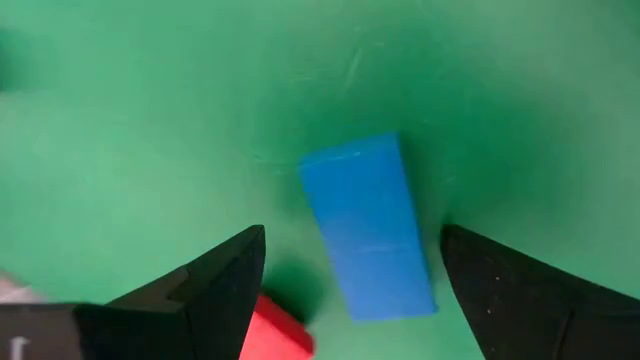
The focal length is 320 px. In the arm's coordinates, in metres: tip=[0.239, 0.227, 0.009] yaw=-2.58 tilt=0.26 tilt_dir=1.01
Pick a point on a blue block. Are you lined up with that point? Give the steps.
Blue block: pixel (369, 230)
Where the gripper would land: (351, 235)
Error right in the image ≈ 0.005 m
Error up in the image ≈ 0.004 m
Image right, in the arm's axes = (cos(yaw), sin(yaw)) = (cos(-2.58), sin(-2.58)) = (-0.846, -0.533)
Image up, in the arm's axes = (-sin(yaw), cos(yaw)) = (0.533, -0.846)
Move = error right * image right + error up * image up = 0.005 * (-0.846, -0.533) + 0.004 * (0.533, -0.846) = (-0.002, -0.006) m
Target = tip + move = (0.239, 0.227) + (-0.002, -0.006) = (0.237, 0.221) m
Length of the move = sqrt((-0.002)^2 + (-0.006)^2) = 0.006 m
Lined up (within 0.02 m)? 0.006 < 0.02, so yes
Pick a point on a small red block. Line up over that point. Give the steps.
Small red block: pixel (275, 335)
Where the gripper would land: (351, 235)
Error right in the image ≈ -0.028 m
Error up in the image ≈ -0.051 m
Image right, in the arm's axes = (cos(yaw), sin(yaw)) = (cos(-2.58), sin(-2.58)) = (-0.846, -0.533)
Image up, in the arm's axes = (-sin(yaw), cos(yaw)) = (0.533, -0.846)
Move = error right * image right + error up * image up = -0.028 * (-0.846, -0.533) + (-0.051) * (0.533, -0.846) = (-0.003, 0.058) m
Target = tip + move = (0.239, 0.227) + (-0.003, 0.058) = (0.236, 0.285) m
Length of the move = sqrt((-0.003)^2 + 0.058^2) = 0.058 m
Lined up to begin with (within 0.02 m)? 0.058 >= 0.02, so no
